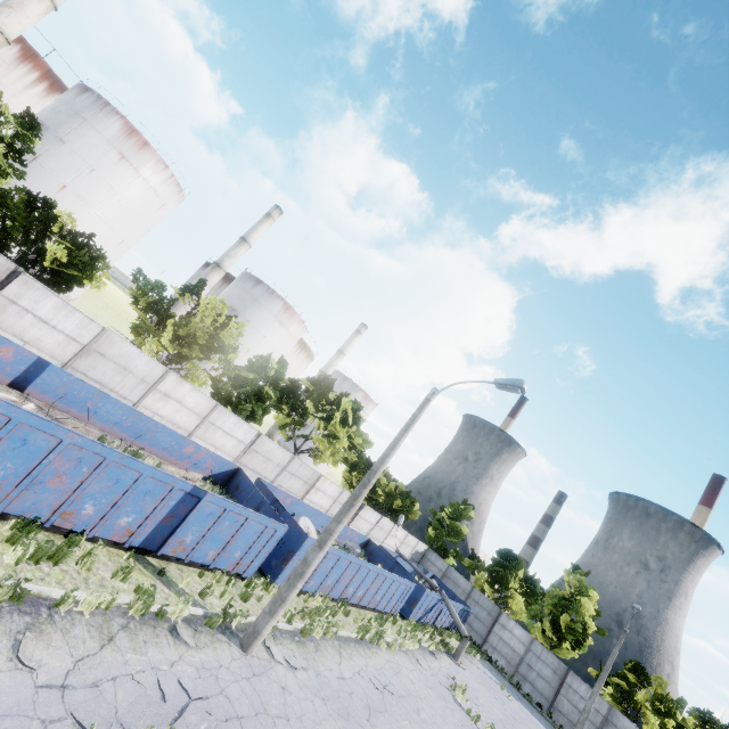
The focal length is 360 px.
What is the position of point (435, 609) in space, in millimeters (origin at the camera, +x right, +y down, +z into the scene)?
(4990, 17204, 25547)

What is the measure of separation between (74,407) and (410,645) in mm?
19216

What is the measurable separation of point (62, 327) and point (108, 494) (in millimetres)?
7274

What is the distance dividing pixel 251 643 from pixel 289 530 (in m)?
5.16

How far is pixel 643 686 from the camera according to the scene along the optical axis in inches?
1139

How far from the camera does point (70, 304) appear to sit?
1261cm

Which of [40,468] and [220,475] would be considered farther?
[220,475]

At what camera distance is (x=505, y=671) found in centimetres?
3008

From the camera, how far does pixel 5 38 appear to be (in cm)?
2841

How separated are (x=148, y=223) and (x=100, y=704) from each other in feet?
148

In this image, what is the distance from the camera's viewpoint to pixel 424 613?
24250 mm

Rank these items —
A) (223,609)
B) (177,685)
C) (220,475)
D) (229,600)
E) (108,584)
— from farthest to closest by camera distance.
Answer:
(220,475) > (229,600) > (223,609) > (108,584) > (177,685)

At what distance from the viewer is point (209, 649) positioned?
28.8 feet

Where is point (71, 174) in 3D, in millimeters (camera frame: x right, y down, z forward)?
(-26882, -17382, 33406)

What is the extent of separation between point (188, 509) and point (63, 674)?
4600 mm

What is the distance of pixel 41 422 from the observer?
7547 millimetres

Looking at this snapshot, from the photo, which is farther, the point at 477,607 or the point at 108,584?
the point at 477,607

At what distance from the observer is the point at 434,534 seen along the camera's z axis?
39.3m

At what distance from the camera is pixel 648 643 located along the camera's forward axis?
77938mm

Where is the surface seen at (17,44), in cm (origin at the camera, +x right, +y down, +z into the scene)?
(-5011, -4616, 5266)

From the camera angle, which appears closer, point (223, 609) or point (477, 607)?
point (223, 609)

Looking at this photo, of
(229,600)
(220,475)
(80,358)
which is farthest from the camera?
(220,475)

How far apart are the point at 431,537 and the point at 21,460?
38653mm
